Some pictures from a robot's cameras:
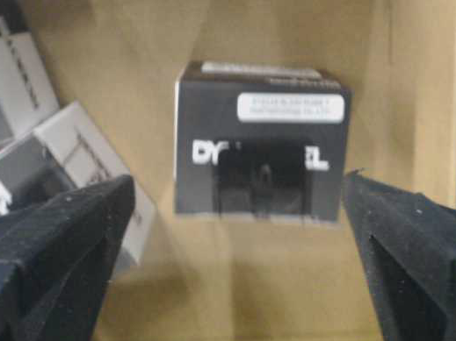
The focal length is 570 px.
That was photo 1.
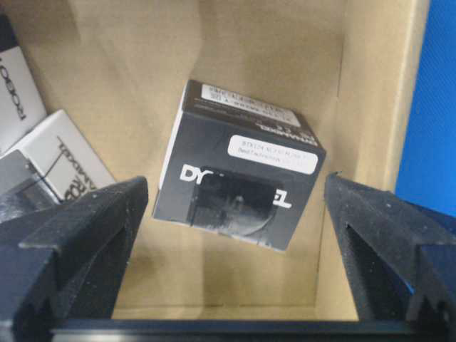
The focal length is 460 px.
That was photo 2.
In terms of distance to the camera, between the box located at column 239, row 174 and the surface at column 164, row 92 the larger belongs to the surface at column 164, row 92.
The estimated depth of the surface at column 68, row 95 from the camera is 22 cm.
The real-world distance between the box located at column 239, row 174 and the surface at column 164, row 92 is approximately 6 cm.
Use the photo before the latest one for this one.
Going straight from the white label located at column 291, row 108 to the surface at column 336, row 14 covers 6 cm.
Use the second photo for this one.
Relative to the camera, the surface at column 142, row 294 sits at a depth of 27 cm.
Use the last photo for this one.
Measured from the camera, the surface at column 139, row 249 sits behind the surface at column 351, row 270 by 12 cm.
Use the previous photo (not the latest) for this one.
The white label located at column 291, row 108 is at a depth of 19 cm.
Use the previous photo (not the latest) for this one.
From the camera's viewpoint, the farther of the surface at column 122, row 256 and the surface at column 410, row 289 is the surface at column 122, row 256.
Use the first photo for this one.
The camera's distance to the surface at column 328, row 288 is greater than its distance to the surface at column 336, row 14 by 3 cm.
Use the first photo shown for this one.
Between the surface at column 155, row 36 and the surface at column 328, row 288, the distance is 14 cm.
